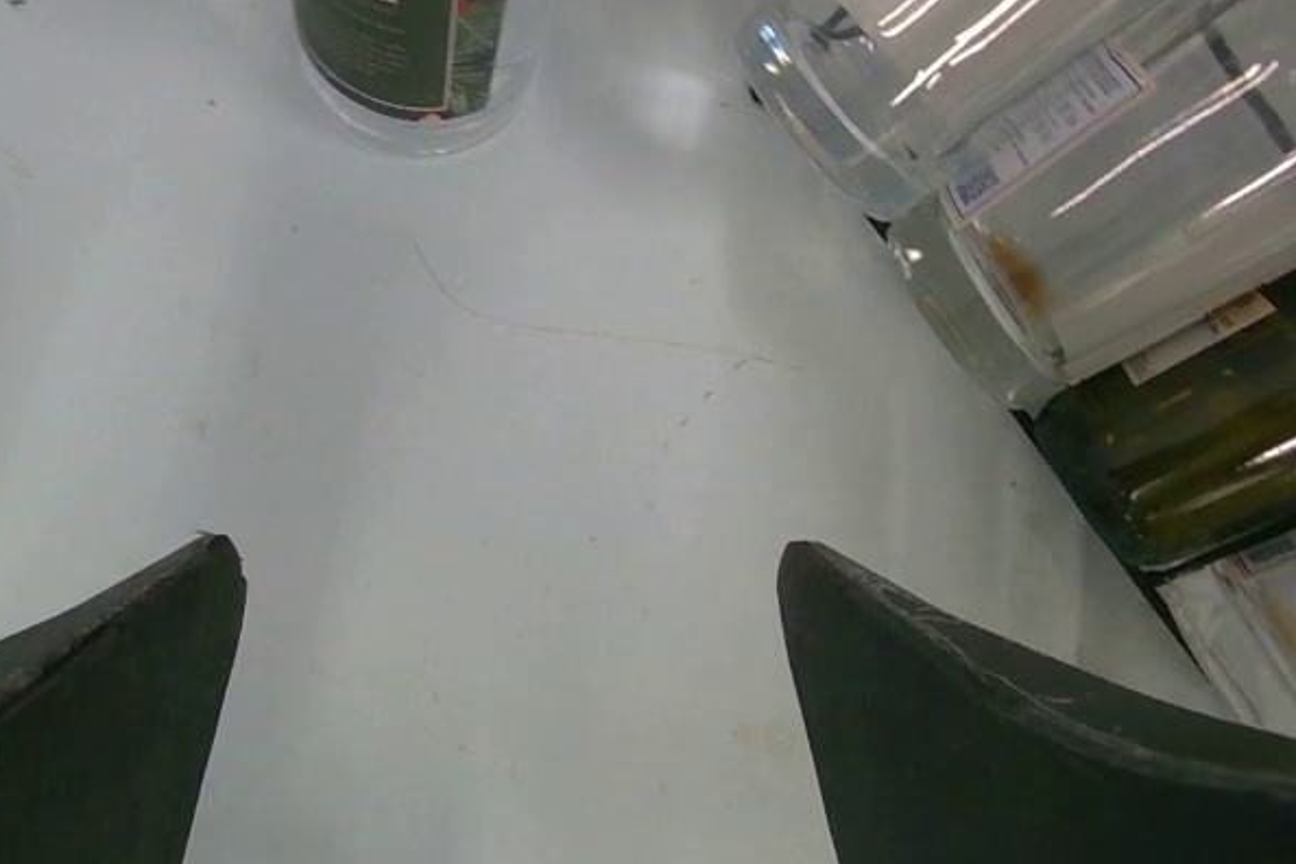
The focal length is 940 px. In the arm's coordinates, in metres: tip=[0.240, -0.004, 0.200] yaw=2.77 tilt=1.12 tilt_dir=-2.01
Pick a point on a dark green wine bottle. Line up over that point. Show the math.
Dark green wine bottle: at (1207, 452)
Going straight down, the gripper lands at: (437, 623)
Gap right in the image ≈ 0.250 m
Gap up in the image ≈ 0.051 m
Image right, in the arm's axes = (cos(yaw), sin(yaw)) = (cos(2.77), sin(2.77)) = (-0.932, 0.363)
Image up, in the arm's axes = (-sin(yaw), cos(yaw)) = (-0.363, -0.932)
Move = gap right · image right + gap up · image up = 0.250 · (-0.932, 0.363) + 0.051 · (-0.363, -0.932) = (-0.252, 0.043) m
Goal = tip + move = (0.240, -0.004) + (-0.252, 0.043) = (-0.012, 0.039) m
Length of the move = √((-0.252)² + 0.043²) = 0.256 m
Lined up already (within 0.02 m)? 0.256 ≥ 0.02, so no
